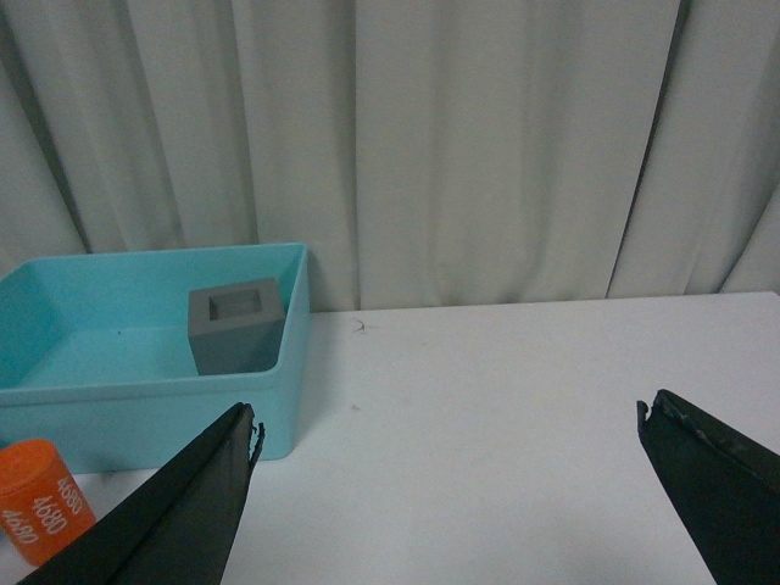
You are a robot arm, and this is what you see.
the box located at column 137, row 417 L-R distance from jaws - left: 0.204 m
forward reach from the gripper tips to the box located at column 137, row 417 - 0.198 m
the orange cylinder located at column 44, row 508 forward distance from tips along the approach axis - 0.128 m
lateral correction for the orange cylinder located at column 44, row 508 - left
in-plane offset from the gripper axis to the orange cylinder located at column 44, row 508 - left: 0.236 m; down: 0.209 m
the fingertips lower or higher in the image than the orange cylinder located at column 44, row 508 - higher
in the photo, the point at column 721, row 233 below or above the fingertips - above
